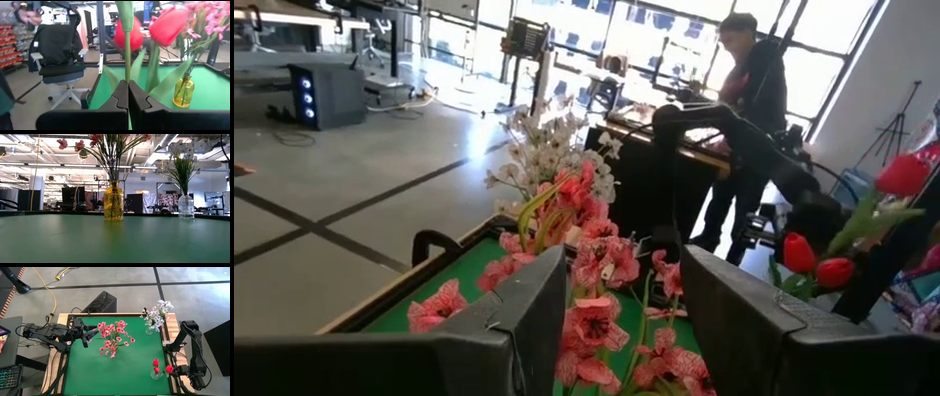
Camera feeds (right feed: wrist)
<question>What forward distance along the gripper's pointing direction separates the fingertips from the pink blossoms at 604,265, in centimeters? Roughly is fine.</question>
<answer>9 centimeters</answer>
